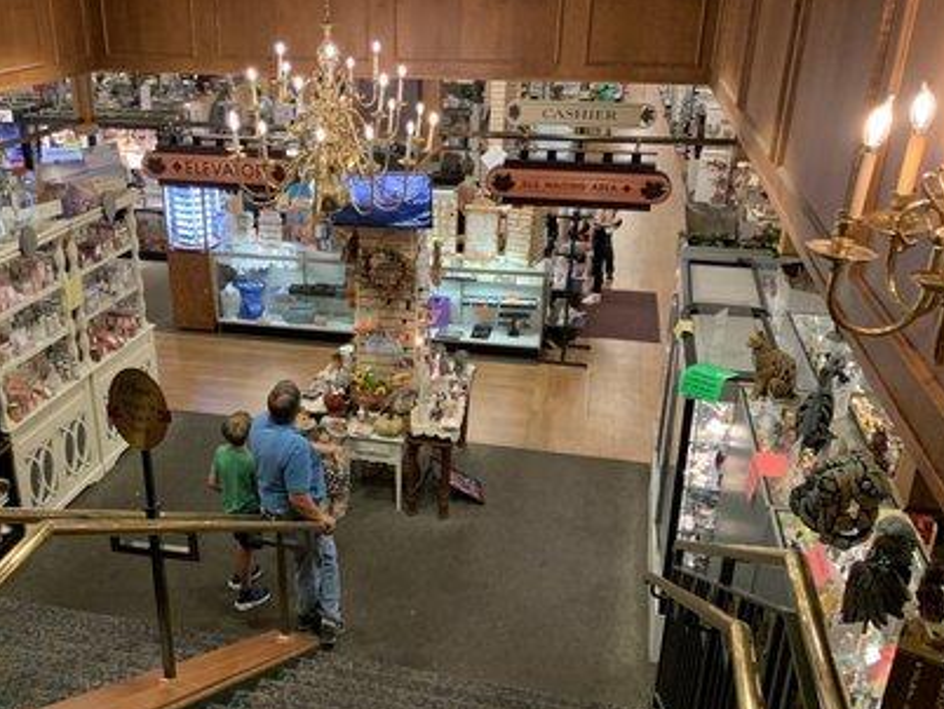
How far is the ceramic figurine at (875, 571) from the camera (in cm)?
293.0
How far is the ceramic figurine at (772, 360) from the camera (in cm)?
472.7
